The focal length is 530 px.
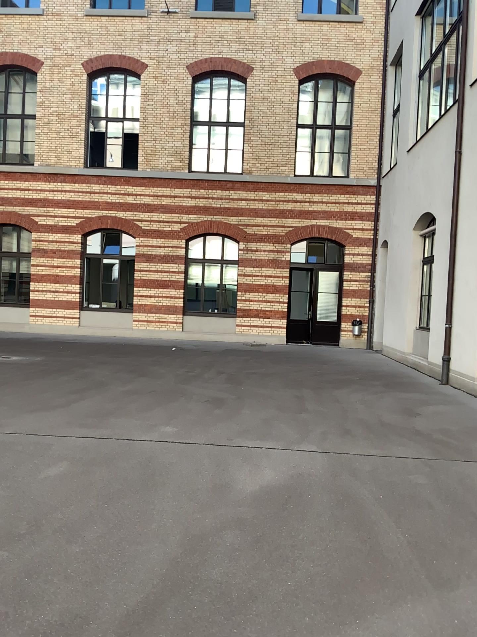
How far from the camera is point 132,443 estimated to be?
4.65 meters

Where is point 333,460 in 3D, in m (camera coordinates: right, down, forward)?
(0.79, 1.22, 4.50)

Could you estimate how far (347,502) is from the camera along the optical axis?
3.61 meters

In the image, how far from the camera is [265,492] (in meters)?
3.71

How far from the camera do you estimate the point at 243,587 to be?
2.55 m

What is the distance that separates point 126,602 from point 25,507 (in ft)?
4.02

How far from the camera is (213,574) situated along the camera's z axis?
8.68 feet

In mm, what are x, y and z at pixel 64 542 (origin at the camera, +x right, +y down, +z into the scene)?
(-955, 1231, 2893)

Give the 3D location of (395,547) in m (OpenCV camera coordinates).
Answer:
(0.88, 1.31, 3.00)

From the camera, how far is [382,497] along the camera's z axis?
3730mm

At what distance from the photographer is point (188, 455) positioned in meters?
4.43

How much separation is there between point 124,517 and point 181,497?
0.46 meters

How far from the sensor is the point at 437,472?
14.2 ft

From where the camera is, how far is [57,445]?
14.7 feet
